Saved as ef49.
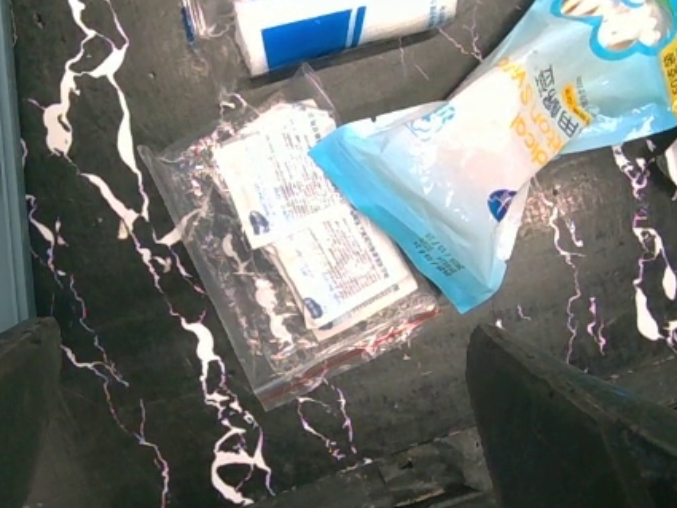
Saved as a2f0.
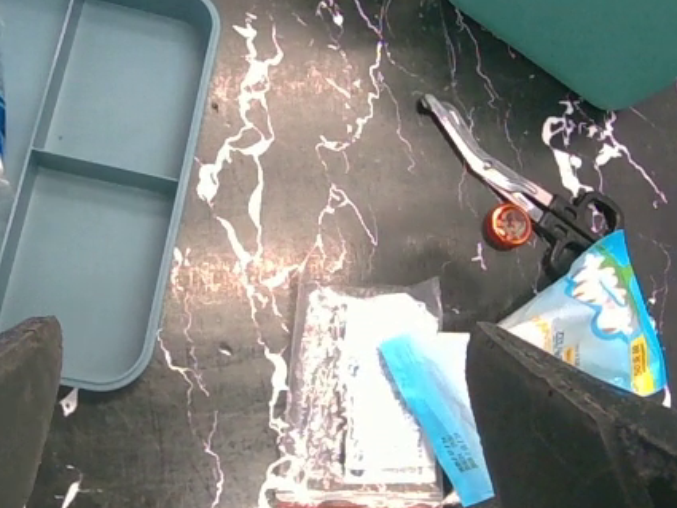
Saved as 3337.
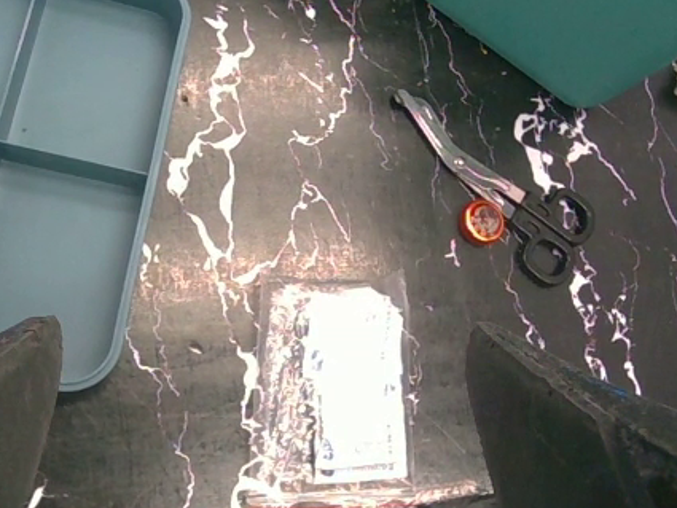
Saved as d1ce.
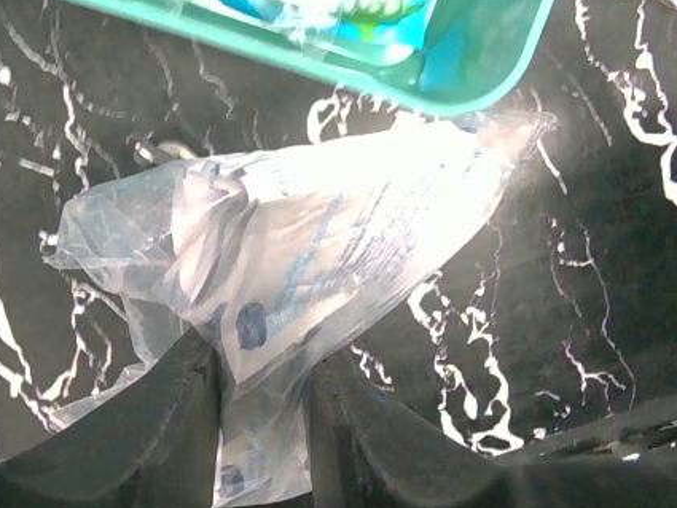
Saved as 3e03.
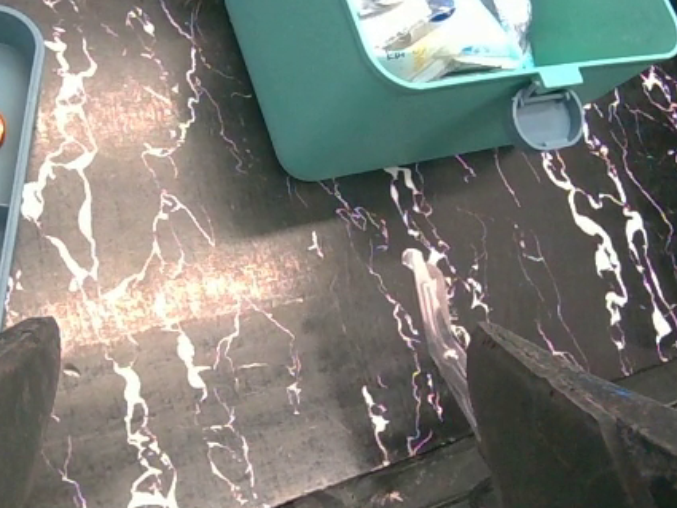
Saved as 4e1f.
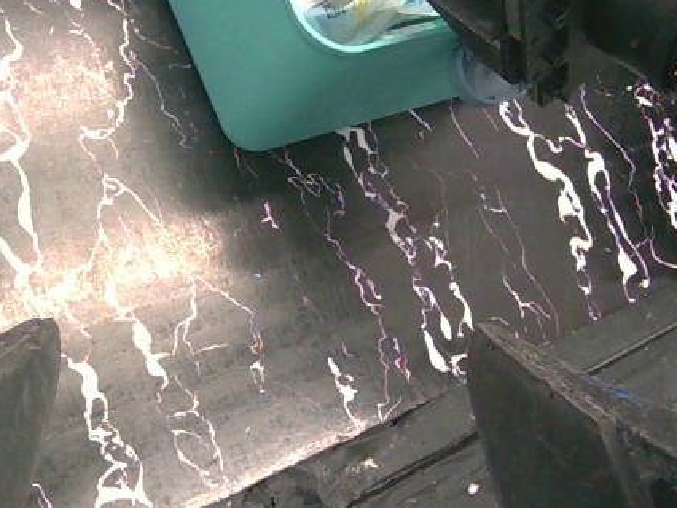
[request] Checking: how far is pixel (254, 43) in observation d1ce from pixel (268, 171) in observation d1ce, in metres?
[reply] 0.12 meters
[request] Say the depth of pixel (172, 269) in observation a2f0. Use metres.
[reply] 0.35 meters
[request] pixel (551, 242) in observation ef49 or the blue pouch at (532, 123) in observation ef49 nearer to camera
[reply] The blue pouch at (532, 123) in observation ef49
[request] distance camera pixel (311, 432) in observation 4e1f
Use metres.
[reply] 0.37 meters
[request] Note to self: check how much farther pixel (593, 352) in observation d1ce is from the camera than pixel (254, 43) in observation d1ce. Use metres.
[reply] 0.15 meters
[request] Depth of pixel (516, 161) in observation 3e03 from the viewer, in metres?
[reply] 0.50 meters
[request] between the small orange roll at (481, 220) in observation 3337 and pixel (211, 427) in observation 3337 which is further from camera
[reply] The small orange roll at (481, 220) in observation 3337
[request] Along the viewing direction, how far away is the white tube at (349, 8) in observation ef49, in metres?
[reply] 0.26 meters
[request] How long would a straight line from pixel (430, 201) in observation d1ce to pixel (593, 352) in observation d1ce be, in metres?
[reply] 0.28 meters
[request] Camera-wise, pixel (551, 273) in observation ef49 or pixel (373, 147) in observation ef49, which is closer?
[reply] Pixel (373, 147) in observation ef49
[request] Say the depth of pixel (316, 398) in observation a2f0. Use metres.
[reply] 0.36 meters
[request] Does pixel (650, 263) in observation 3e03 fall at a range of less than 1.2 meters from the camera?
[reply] Yes
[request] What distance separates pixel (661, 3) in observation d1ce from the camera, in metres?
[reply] 0.32 meters
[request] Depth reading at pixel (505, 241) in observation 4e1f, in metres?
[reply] 0.47 meters
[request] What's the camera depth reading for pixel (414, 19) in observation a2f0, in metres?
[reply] 0.43 meters
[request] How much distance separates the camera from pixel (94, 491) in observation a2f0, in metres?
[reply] 0.32 meters
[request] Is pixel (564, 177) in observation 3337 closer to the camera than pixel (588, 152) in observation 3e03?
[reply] Yes
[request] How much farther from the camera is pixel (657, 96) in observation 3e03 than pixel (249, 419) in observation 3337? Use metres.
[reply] 0.25 meters
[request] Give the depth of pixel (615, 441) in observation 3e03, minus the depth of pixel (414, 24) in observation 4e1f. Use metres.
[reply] -0.31 meters
